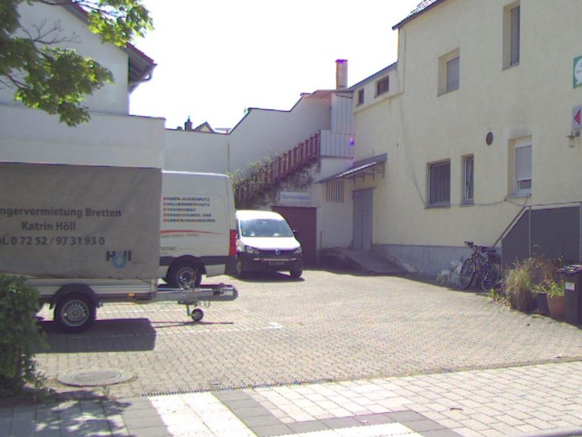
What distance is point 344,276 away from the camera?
19.0 meters

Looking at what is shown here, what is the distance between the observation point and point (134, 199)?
34.7 feet

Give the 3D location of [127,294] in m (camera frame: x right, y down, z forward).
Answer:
(-2.39, 1.07, 10.56)

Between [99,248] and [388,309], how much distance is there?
523 cm

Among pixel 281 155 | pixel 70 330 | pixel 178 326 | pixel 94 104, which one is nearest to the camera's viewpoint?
pixel 70 330

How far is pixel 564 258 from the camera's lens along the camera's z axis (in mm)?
12137

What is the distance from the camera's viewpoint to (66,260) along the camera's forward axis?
33.8 feet

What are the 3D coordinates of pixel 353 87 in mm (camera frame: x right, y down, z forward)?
(2308, -4582, 25312)

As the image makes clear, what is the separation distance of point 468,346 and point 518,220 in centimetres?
490

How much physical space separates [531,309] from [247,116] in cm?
1584

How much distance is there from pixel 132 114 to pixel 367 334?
1436cm

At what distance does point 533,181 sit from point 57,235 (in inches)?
392

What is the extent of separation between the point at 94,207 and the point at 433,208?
1139 cm

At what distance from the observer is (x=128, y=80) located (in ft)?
74.4

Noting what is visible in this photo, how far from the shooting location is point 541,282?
40.3 feet

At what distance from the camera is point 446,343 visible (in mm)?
9348

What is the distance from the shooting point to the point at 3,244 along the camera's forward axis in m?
10.1

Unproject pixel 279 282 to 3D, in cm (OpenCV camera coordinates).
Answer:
(-27, 154, 1747)

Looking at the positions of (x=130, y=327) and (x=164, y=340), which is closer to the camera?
(x=164, y=340)

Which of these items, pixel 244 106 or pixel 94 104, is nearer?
pixel 94 104

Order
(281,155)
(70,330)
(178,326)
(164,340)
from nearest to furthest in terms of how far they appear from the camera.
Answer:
1. (164,340)
2. (70,330)
3. (178,326)
4. (281,155)

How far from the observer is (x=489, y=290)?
46.7ft

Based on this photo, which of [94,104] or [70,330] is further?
[94,104]
